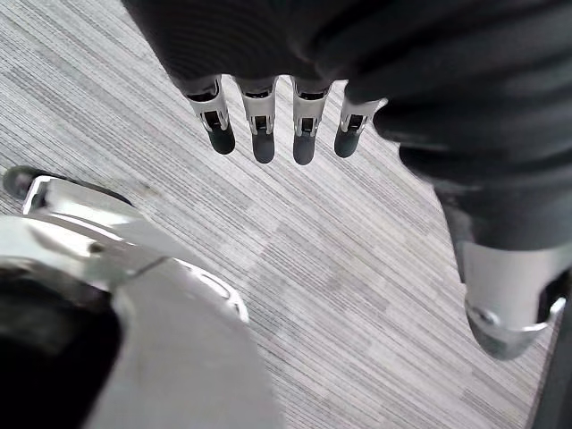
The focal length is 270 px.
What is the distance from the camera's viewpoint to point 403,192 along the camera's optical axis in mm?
715

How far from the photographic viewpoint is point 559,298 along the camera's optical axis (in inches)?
3.77

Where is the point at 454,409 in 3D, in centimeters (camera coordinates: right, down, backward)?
(39.7, 46.0, -67.1)

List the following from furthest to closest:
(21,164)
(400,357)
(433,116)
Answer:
(400,357)
(21,164)
(433,116)

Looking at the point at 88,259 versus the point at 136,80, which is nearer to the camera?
the point at 88,259

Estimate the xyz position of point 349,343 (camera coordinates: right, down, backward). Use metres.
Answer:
(0.127, 0.271, -0.613)

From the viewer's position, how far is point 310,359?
0.579 metres

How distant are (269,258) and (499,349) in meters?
0.472

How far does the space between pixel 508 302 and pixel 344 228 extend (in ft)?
1.820

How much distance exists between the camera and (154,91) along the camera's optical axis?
53.6 cm

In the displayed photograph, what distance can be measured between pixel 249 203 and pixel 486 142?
53.2cm

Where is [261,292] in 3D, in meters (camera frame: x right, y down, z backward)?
(-0.067, 0.143, -0.560)

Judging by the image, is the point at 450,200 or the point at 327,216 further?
the point at 327,216

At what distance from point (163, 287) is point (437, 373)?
722mm

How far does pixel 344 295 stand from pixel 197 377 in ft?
1.656

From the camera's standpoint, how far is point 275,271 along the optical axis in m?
0.574

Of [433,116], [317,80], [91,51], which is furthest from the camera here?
[91,51]

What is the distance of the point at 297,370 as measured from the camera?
567 mm

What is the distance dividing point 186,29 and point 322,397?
0.664m

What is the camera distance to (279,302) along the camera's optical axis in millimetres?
570

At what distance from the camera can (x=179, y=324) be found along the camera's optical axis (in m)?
0.180

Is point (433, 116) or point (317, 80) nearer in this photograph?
point (433, 116)

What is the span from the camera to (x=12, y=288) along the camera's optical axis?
5.83 inches
